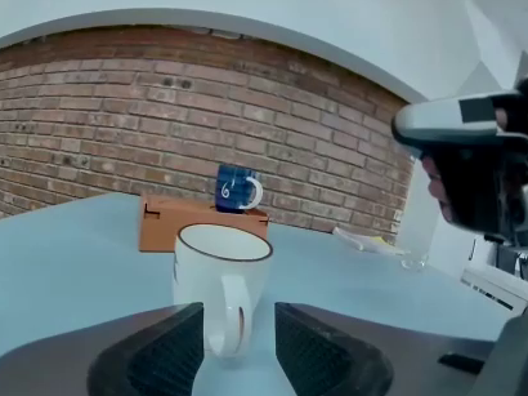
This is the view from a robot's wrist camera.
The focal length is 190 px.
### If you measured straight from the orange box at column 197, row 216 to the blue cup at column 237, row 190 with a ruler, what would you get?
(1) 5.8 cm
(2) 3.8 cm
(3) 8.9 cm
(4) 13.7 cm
3

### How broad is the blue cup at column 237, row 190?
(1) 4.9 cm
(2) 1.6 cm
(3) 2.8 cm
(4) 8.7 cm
4

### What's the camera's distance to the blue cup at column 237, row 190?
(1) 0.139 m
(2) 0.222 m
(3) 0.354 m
3

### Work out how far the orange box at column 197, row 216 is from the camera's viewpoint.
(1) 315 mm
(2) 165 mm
1

